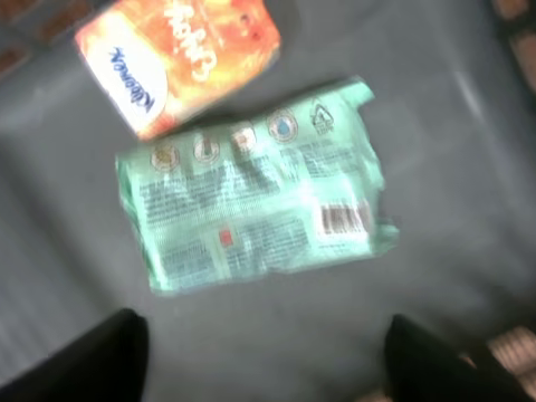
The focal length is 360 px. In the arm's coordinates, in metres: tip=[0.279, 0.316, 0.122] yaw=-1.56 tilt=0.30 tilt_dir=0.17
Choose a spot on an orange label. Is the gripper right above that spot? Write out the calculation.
Orange label: pixel (174, 51)
Going straight down, the gripper lands at: (270, 246)
Gap right in the image ~ -0.041 m
Gap up in the image ~ 0.086 m
Image right, in the arm's axes = (cos(yaw), sin(yaw)) = (cos(-1.56), sin(-1.56)) = (0.011, -1.000)
Image up, in the arm's axes = (-sin(yaw), cos(yaw)) = (1.000, 0.011)
Move = gap right * image right + gap up * image up = -0.041 * (0.011, -1.000) + 0.086 * (1.000, 0.011) = (0.086, 0.042) m
Goal = tip + move = (0.279, 0.316) + (0.086, 0.042) = (0.365, 0.358) m
Distance to move = sqrt(0.086**2 + 0.042**2) = 0.096 m
Lined up (within 0.02 m)? 0.096 >= 0.02, so no
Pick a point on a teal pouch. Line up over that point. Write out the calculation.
Teal pouch: pixel (251, 193)
Going straight down, the gripper lands at: (270, 246)
Gap right in the image ~ -0.009 m
Gap up in the image ~ 0.025 m
Image right, in the arm's axes = (cos(yaw), sin(yaw)) = (cos(-1.56), sin(-1.56)) = (0.011, -1.000)
Image up, in the arm's axes = (-sin(yaw), cos(yaw)) = (1.000, 0.011)
Move = gap right * image right + gap up * image up = -0.009 * (0.011, -1.000) + 0.025 * (1.000, 0.011) = (0.025, 0.009) m
Goal = tip + move = (0.279, 0.316) + (0.025, 0.009) = (0.304, 0.325) m
Distance to move = sqrt(0.025**2 + 0.009**2) = 0.027 m
Lined up before moving (within 0.02 m)? 0.027 >= 0.02, so no
